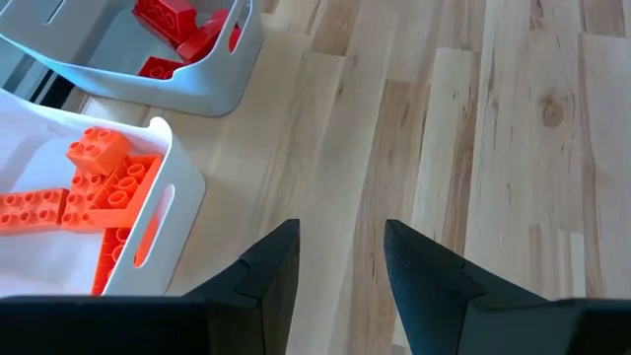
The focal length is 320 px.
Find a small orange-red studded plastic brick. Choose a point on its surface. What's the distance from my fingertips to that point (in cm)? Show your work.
Where the fingertips would meet: pixel (347, 236), depth ≈ 11.0 cm
Small orange-red studded plastic brick: pixel (97, 153), depth ≈ 24.3 cm
Ahead = object depth - fingertip depth = 24.3 - 11.0 = 13.3 cm
Right of the fingertips ≈ -18.0 cm
Down from the fingertips ≈ -4.0 cm
Straight-line distance = √(ahead² + right² + down²) = √(13.3² + (-18.0)² + (-4.0)²) = 22.7 cm
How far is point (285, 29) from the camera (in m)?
0.338
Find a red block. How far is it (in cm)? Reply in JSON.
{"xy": [159, 68], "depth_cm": 30.4}
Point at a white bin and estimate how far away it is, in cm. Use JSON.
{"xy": [84, 35], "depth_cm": 32.7}
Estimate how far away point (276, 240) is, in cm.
8.7
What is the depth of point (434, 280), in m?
0.072
